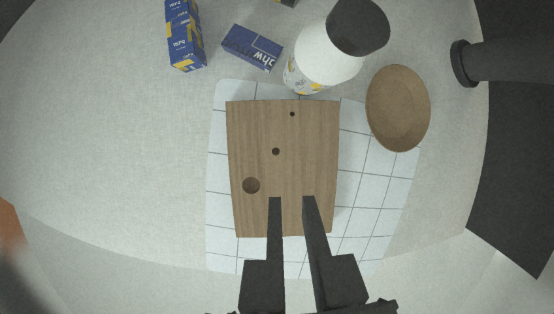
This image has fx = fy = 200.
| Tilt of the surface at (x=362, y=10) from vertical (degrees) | 90 |
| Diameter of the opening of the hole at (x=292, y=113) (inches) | 0.2 |
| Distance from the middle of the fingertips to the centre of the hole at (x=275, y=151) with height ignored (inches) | 1.4 |
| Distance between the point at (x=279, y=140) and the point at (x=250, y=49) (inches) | 4.1 |
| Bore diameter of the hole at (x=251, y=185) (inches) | 0.8 |
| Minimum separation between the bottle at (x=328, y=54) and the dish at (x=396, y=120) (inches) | 1.9 |
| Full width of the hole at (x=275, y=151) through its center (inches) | 0.3 |
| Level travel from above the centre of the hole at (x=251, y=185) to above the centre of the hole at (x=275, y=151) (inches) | 1.9 |
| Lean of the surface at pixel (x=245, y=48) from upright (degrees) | 90 |
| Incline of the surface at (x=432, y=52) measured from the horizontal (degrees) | 0 |
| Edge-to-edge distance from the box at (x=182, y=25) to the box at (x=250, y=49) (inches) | 0.9 |
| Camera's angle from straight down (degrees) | 13 |
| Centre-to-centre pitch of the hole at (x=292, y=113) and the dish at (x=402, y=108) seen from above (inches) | 5.6 |
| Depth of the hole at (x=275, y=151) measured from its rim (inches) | 0.4 |
